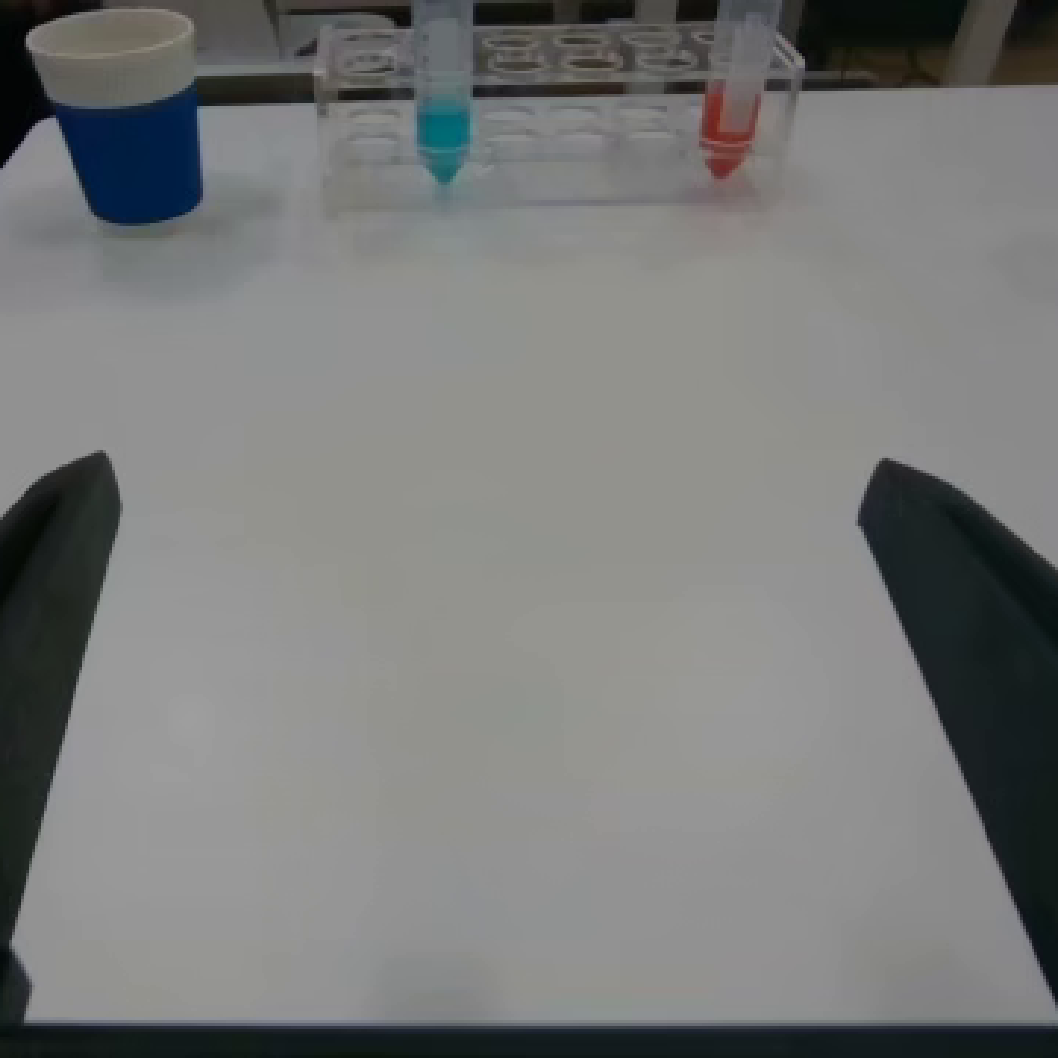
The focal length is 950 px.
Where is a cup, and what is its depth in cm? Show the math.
Position in the image: (116, 57)
Opposite edges: (61, 121), (196, 113)
Apparent size = sqrt((196 - 61)^2 + (121 - 113)^2) = 135 px
True size: about 6.2 cm
Depth = focal length * true size / apparent size = 950 * 6.2 / 135 = 43.6 cm
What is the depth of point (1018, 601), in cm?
10.7
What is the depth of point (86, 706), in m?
0.27
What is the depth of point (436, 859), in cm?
23.8
